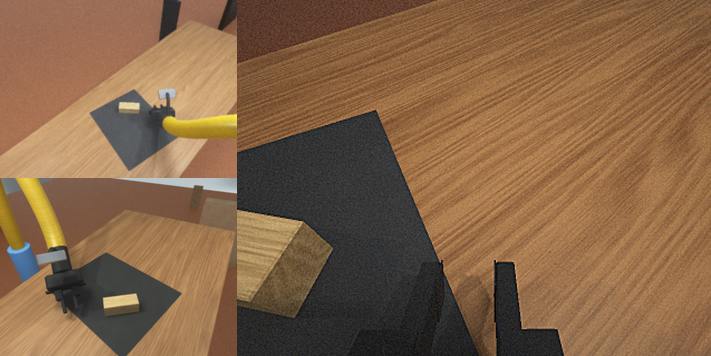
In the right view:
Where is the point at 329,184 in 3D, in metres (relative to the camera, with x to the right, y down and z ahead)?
(-0.101, 0.004, 0.208)

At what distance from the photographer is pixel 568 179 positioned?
0.200 m

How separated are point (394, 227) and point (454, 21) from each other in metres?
0.285

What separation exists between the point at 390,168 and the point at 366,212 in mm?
37

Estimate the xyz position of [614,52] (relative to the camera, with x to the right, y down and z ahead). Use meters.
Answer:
(0.157, -0.141, 0.298)

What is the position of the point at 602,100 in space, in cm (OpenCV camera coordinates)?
(11.9, -7.2, 25.0)

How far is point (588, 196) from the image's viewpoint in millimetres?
192

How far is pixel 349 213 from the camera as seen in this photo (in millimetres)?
193

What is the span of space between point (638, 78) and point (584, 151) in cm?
12.3

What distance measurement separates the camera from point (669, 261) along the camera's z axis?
0.162m

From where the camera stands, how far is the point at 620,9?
14.11 inches

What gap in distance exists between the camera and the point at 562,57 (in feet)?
0.967

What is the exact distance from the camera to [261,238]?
0.475 feet

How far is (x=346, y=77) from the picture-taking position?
287 millimetres

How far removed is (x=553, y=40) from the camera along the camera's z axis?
31.6 centimetres
